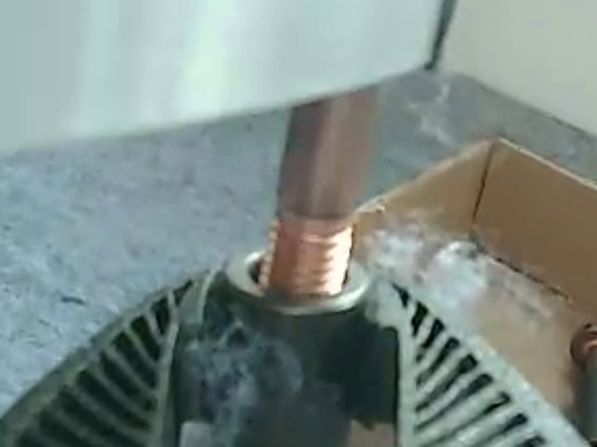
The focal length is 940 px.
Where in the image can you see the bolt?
[331, 169]

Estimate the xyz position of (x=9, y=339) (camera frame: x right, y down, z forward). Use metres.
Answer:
(-0.096, 0.038, 0.324)

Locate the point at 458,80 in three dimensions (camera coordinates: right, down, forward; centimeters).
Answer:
(9.5, -8.5, 54.7)

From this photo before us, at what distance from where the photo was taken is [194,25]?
7.2 centimetres

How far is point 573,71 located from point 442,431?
1.456 ft

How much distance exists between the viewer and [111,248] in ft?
1.22

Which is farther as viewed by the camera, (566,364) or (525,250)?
(525,250)

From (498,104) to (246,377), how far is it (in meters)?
0.44

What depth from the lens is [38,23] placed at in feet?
0.20

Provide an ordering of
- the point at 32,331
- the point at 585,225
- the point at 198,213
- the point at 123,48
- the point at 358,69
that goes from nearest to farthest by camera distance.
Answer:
the point at 123,48 → the point at 358,69 → the point at 32,331 → the point at 585,225 → the point at 198,213

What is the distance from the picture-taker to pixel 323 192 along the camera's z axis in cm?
10.8

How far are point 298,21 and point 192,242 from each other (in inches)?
11.95

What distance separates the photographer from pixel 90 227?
0.38 meters

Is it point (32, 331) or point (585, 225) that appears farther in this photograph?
point (585, 225)

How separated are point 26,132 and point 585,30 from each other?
0.47 m

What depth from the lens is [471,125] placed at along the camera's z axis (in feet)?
1.64

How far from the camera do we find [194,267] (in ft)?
1.21

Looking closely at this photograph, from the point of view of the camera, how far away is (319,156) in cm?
10.7
